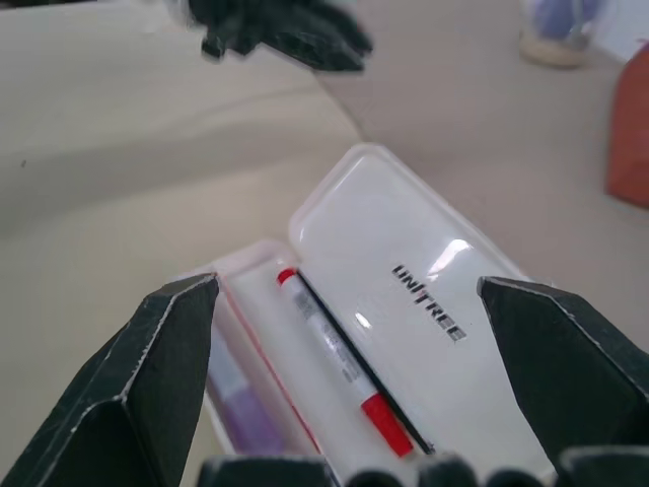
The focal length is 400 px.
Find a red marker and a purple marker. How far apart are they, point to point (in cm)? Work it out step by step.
Red marker: pixel (372, 403), depth ≈ 21.4 cm
Purple marker: pixel (250, 428), depth ≈ 20.1 cm
Gap across the image ≈ 6.3 cm
Depth gap = 21.4 − 20.1 = 1.3 cm
Distance = √(gap across the image² + depth gap²) = √(6.3² + 1.3²) = 6.4 cm
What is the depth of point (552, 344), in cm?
7.4
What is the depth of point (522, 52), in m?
0.511
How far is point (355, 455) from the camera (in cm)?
20.5
